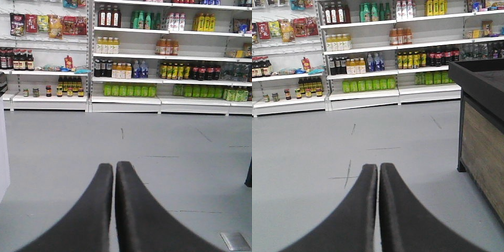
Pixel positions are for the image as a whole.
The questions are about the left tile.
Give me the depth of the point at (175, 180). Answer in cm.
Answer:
185.8 cm
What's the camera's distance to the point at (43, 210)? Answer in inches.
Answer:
57.8 in
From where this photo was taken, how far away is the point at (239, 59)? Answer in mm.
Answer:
3215 mm
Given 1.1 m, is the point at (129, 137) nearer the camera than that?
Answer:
No
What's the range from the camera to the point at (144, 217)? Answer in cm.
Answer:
8.0 cm
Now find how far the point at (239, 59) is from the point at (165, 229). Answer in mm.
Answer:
3525 mm
